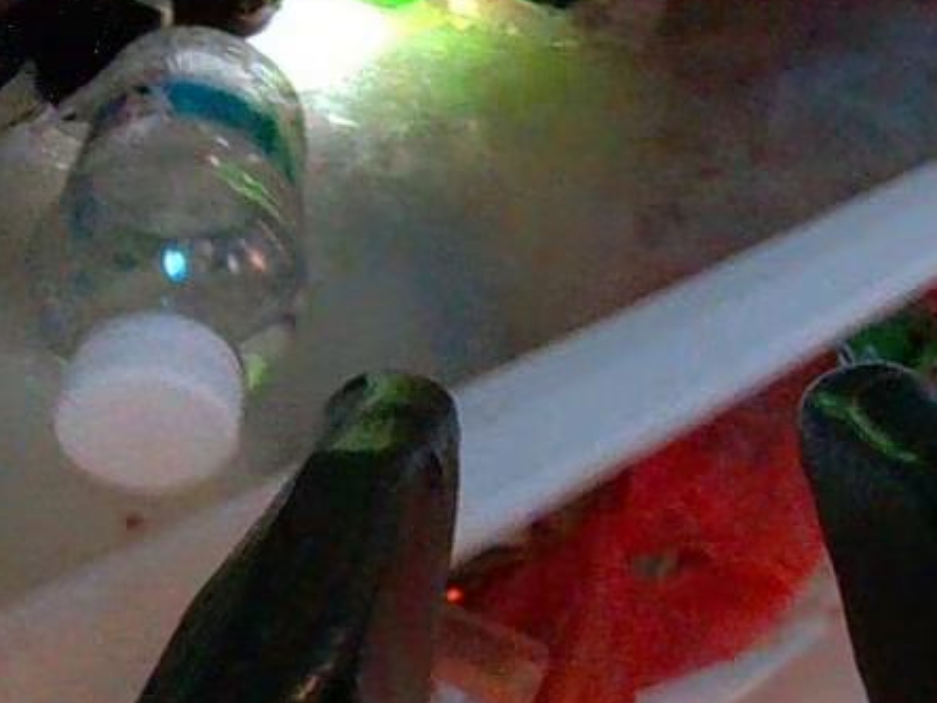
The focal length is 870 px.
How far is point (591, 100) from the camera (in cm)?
31.7
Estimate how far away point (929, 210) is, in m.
0.257
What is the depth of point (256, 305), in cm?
17.9
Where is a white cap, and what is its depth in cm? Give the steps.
Location: (150, 400)
Endpoints: (129, 487), (177, 314)
Apparent size = sqrt((177 - 129)^2 + (487 - 314)^2) = 180 px
Real size: about 3.2 cm
Depth = focal length * real size / apparent size = 870 * 3.2 / 180 = 15.5 cm
